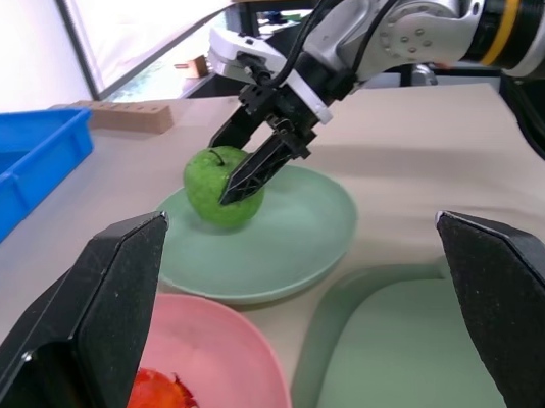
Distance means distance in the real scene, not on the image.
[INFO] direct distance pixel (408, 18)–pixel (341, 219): 0.167 meters
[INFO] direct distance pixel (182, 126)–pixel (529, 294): 0.609 meters
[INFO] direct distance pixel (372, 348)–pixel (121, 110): 0.545 meters
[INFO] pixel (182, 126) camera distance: 0.633 meters
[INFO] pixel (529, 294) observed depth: 0.069 meters
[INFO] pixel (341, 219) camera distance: 0.360 meters
